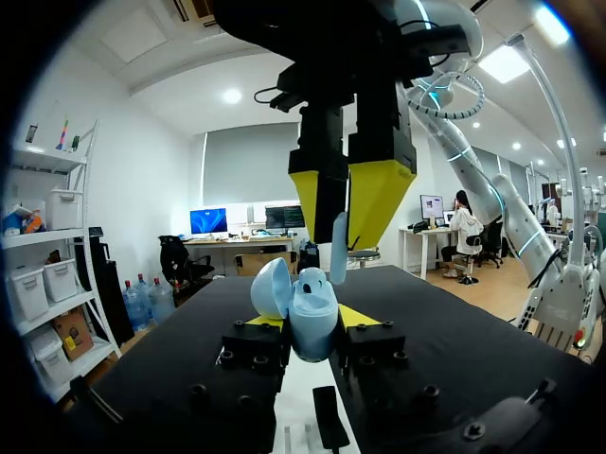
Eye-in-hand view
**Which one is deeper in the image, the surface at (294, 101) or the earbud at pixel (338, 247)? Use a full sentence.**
In terms of distance to the camera, between the earbud at pixel (338, 247) and the surface at (294, 101) the larger belongs to the surface at (294, 101).

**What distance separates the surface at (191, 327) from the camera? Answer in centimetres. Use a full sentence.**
In this image, the depth of the surface at (191, 327) is roughly 31 centimetres.

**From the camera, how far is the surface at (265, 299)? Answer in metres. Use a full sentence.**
The camera is separated from the surface at (265, 299) by 0.09 metres.

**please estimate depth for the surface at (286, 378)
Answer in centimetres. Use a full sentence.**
The distance from the camera to the surface at (286, 378) is 20 centimetres.

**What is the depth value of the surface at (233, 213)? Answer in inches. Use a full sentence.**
From the lens, the surface at (233, 213) is about 107 inches away.

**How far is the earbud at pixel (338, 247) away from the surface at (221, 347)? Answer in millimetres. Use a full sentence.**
Taking depth into account, the earbud at pixel (338, 247) and the surface at (221, 347) are 300 millimetres apart.

